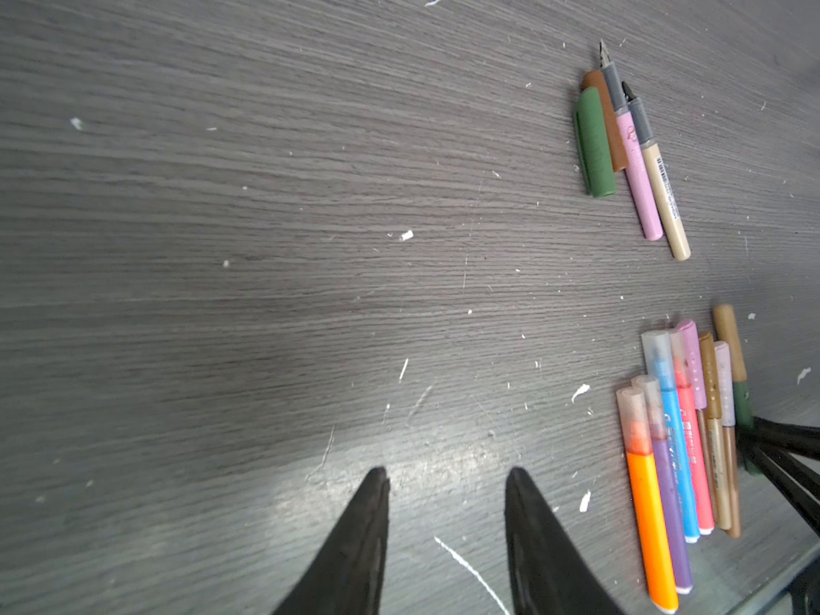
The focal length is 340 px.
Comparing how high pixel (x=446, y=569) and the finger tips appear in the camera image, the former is lower.
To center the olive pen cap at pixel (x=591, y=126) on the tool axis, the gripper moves 0.089 meters right and 0.079 meters up.
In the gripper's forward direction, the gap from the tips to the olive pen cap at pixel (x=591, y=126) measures 0.161 meters.
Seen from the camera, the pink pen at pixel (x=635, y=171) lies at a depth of 0.229 meters.
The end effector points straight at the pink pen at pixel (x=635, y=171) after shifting 0.129 meters right and 0.053 meters up.
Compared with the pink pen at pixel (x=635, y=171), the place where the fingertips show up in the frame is lower.
